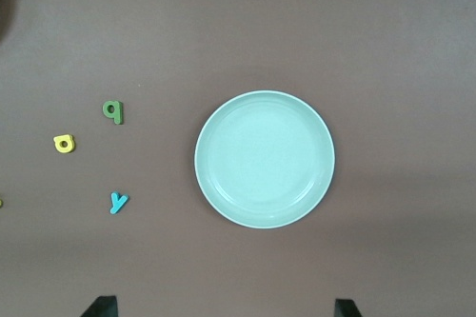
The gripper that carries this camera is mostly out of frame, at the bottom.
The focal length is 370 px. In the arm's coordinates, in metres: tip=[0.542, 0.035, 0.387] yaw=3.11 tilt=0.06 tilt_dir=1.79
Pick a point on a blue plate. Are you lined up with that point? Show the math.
Blue plate: at (265, 147)
Where the gripper would land: (239, 167)
Offset right in the picture ≈ 0.038 m
Offset up in the picture ≈ 0.030 m
Picture right, in the arm's axes = (cos(yaw), sin(yaw)) = (cos(3.11), sin(3.11)) = (-1.000, 0.032)
Picture up, in the arm's axes = (-sin(yaw), cos(yaw)) = (-0.032, -1.000)
Move = offset right × picture right + offset up × picture up = 0.038 × (-1.000, 0.032) + 0.030 × (-0.032, -1.000) = (-0.039, -0.029) m
Target = tip + move = (0.542, 0.035) + (-0.039, -0.029) = (0.503, 0.006) m
Distance to move = √((-0.039)² + (-0.029)²) = 0.049 m
Lined up (within 0.02 m)? 0.049 ≥ 0.02, so no
